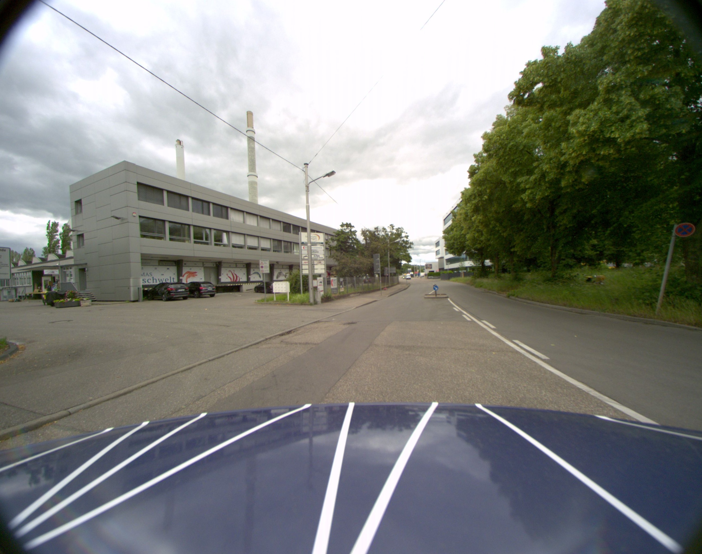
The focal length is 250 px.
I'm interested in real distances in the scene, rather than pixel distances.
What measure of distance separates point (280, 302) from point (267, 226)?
914 inches

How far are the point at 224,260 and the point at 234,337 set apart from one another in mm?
27660

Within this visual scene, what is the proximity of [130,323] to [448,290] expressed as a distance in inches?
1221

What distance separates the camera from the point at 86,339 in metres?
8.59

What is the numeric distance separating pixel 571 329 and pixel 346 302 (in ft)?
42.6

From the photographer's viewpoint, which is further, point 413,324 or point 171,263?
point 171,263

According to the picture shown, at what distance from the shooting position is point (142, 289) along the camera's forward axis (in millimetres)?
22498

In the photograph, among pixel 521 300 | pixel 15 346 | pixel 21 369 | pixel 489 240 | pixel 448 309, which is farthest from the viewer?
pixel 489 240

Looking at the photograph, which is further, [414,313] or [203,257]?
[203,257]

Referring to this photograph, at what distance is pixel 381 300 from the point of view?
2241cm

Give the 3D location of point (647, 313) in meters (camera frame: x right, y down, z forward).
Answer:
(10.00, 1.16, 8.36)

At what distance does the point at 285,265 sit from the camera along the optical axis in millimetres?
44723

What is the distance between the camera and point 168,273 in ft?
89.9

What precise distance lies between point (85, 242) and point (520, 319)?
3817 centimetres

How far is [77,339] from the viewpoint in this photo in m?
8.64

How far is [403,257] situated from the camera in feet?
182

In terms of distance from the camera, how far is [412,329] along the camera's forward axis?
28.0 feet

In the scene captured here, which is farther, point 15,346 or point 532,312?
point 532,312

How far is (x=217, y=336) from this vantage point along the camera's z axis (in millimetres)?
8341

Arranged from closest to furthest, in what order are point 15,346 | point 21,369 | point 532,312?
point 21,369, point 15,346, point 532,312

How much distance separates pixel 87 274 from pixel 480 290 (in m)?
43.4

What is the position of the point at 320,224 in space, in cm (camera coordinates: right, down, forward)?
(-640, -1127, 5010)

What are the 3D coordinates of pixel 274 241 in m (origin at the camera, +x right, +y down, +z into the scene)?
(-12.84, -6.32, 40.80)
